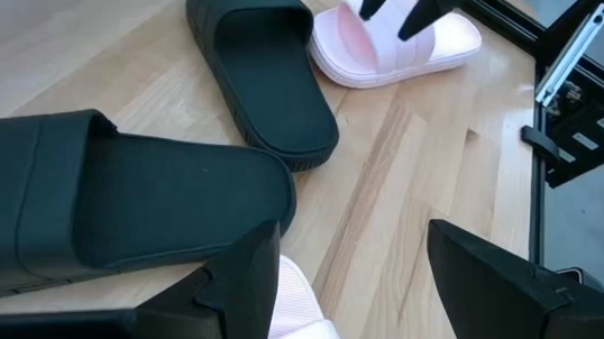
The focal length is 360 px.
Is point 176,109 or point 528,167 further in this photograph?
point 528,167

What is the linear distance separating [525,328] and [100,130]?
0.23 metres

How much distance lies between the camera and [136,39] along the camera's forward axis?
1.036 ft

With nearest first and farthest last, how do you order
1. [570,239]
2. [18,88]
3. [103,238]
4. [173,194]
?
[103,238] → [173,194] → [18,88] → [570,239]

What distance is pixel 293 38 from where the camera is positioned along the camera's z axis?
13.26 inches

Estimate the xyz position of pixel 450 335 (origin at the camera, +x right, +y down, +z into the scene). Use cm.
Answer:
(11.4, 12.7, 27.1)

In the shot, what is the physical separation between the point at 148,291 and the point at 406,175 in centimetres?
23.5

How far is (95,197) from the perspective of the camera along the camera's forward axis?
0.21 m

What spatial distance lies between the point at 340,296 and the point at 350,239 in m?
0.05

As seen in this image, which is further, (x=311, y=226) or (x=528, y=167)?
(x=528, y=167)

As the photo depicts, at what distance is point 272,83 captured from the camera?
0.31 meters

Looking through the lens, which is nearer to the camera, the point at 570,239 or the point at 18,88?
the point at 18,88

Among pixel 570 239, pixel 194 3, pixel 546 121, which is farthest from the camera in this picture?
pixel 570 239

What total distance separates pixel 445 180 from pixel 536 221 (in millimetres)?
116

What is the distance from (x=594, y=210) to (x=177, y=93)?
225.9 centimetres

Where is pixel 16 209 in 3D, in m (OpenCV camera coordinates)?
(-0.129, 0.018, 0.169)

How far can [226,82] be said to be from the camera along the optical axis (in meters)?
0.30

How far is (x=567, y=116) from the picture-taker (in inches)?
23.18

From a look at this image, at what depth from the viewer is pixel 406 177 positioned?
1.115 ft

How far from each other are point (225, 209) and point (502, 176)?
0.31 metres

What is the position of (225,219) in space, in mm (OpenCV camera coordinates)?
(-48, 31, 231)

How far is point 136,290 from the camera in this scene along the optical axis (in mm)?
221

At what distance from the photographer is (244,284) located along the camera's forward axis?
71 mm
